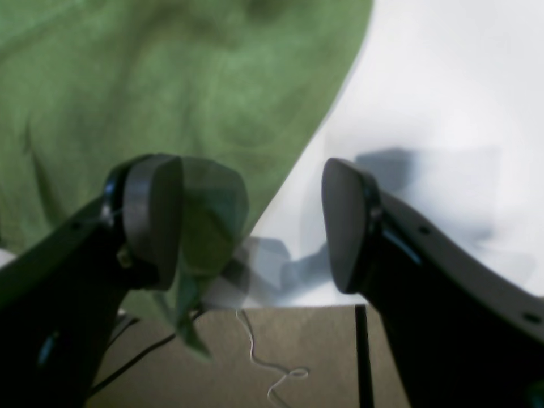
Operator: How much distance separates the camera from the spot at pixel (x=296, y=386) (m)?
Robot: It's roughly 1.043 m from the lens.
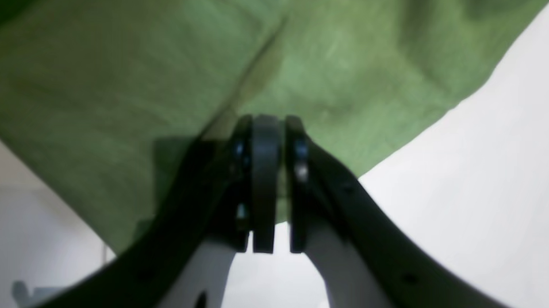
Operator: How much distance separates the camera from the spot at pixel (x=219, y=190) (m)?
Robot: It's roughly 0.083 m from the lens.
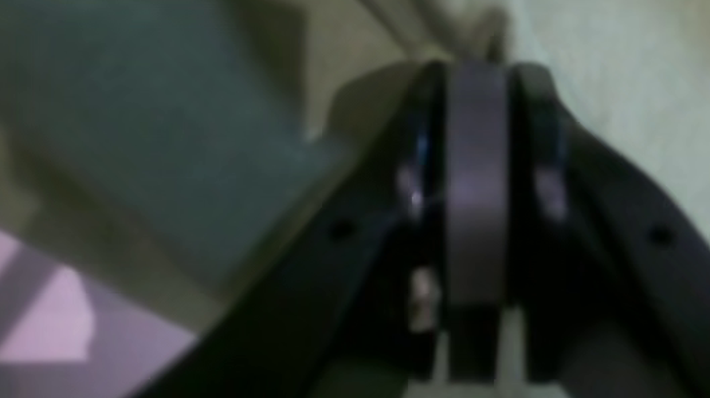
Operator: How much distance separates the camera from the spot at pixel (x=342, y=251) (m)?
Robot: It's roughly 0.082 m from the lens.
